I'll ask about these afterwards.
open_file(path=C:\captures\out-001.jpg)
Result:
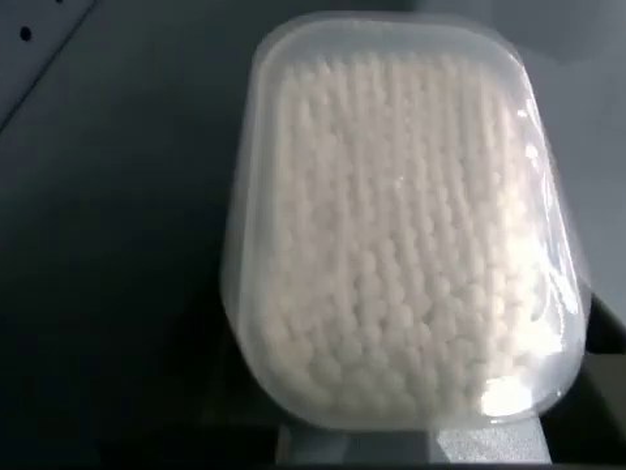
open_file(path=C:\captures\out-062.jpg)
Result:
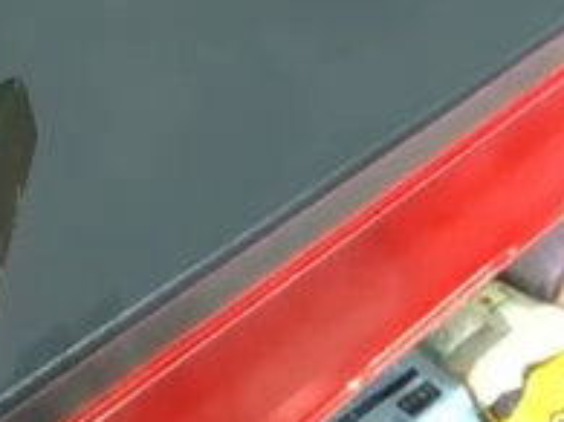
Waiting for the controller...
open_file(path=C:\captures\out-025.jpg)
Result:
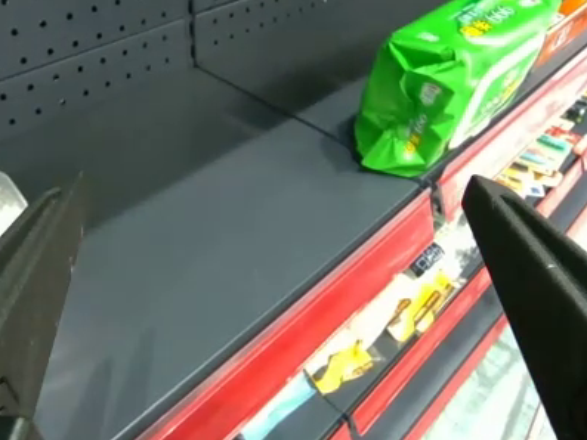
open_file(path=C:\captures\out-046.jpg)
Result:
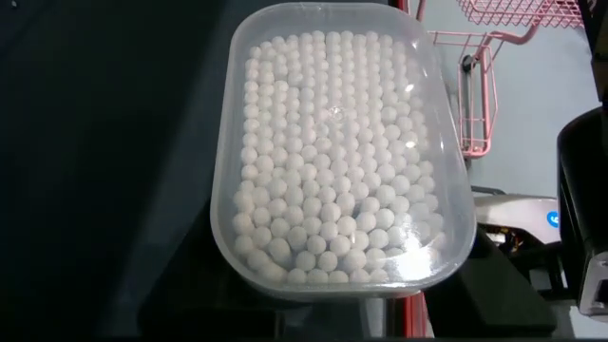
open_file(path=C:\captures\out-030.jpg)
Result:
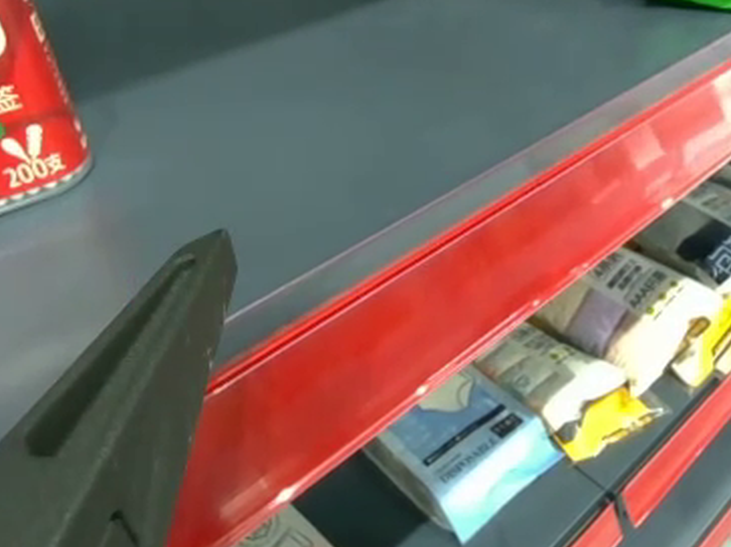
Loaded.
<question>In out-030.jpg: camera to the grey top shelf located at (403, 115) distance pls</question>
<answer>About 240 mm.</answer>
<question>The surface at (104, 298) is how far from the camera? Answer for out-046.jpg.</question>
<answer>About 155 mm.</answer>
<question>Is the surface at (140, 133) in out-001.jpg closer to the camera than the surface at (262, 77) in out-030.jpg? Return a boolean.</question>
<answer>True</answer>
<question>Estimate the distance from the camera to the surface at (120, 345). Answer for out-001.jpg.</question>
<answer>About 147 mm.</answer>
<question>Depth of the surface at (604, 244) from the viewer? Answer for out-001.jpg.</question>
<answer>About 156 mm.</answer>
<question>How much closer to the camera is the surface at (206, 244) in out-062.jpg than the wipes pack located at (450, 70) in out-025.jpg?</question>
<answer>114 mm.</answer>
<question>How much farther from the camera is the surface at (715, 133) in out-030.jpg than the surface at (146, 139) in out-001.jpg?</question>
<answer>84 mm.</answer>
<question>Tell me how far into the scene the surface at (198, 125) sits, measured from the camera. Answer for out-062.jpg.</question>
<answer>About 246 mm.</answer>
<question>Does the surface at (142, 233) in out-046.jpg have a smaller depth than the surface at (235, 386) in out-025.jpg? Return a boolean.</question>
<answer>True</answer>
